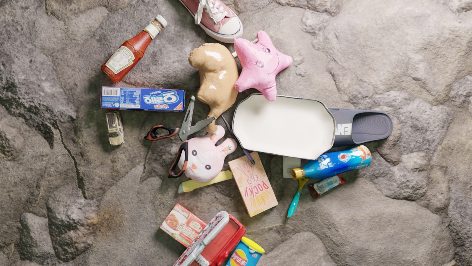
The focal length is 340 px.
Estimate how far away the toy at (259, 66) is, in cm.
87.2
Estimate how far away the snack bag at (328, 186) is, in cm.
93.2
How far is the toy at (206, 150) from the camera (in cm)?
88.8
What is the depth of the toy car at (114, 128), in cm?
87.2
